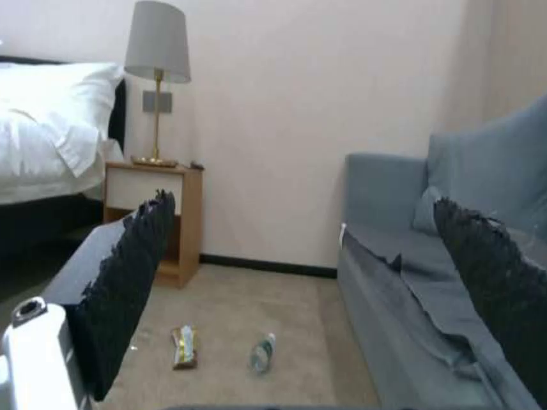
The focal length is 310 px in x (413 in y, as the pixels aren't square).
Question: How far back from the lens is the point at (282,356)?
Answer: Approximately 1.10 m.

Question: How far back from the lens is the point at (290,15)?
Answer: Approximately 1.80 m.

Question: How far back from the lens is the point at (530,31)?
Answer: Approximately 1.40 m.

Question: How far back from the lens is the point at (64,145)?
Answer: Approximately 1.25 m.

Question: How far back from the lens is the point at (341,318)?
Answer: Approximately 1.41 m.

Question: How far back from the lens is the point at (209,227)?
Answer: Approximately 1.90 m.

Question: Give me the range from the camera to the point at (176,317).
Answer: Approximately 1.28 m.

Question: How much is the distance from the point at (290,15) to the point at (209,227)?
Answer: Approximately 1.06 m.

